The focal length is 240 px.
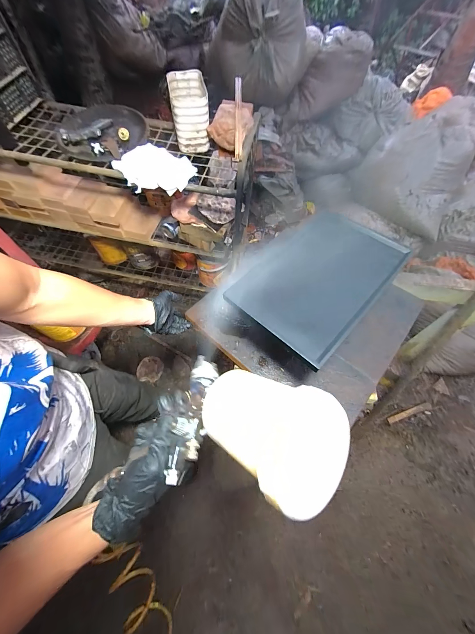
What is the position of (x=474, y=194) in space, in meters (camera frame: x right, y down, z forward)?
(1.771, -0.912, 1.789)

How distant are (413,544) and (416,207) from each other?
193.1cm

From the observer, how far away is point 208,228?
3.082 feet

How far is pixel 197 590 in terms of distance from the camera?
97.0cm

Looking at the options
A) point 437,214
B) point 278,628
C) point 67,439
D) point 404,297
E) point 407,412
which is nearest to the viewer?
point 67,439

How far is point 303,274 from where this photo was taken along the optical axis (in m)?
0.556

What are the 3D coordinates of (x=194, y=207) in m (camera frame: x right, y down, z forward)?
(-0.170, -0.435, 0.949)

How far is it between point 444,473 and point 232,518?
100.0cm

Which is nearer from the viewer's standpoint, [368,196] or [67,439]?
[67,439]

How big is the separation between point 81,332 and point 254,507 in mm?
1107

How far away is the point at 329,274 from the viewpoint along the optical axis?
0.547 metres

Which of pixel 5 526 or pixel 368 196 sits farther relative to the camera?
pixel 368 196

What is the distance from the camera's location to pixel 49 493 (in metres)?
0.406

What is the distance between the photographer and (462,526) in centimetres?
106.3

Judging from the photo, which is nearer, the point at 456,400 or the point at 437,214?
the point at 456,400

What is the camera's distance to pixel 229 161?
837 millimetres

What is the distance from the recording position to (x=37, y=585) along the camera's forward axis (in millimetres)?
253

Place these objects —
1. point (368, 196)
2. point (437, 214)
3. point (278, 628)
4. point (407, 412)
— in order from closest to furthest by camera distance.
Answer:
point (278, 628)
point (407, 412)
point (437, 214)
point (368, 196)

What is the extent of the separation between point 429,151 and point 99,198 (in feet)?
6.956

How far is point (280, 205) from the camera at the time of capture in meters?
2.029

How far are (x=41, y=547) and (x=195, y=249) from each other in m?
0.946

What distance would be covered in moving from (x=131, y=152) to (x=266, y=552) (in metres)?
1.585

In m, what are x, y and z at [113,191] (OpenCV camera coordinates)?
(-0.514, -0.519, 0.995)
